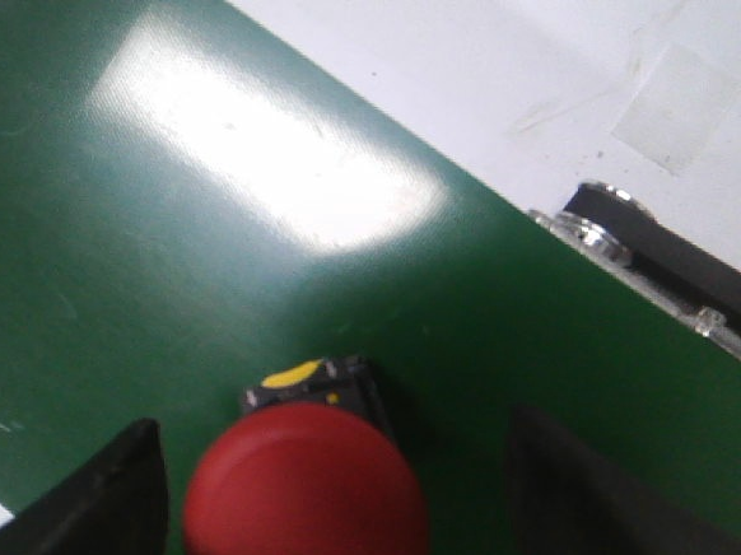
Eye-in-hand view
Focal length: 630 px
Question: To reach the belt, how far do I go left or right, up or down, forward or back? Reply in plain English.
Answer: 0.060 metres left, 0.027 metres up and 0.067 metres forward to get there.

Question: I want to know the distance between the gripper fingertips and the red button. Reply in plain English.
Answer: Around 0.017 metres, I'd say.

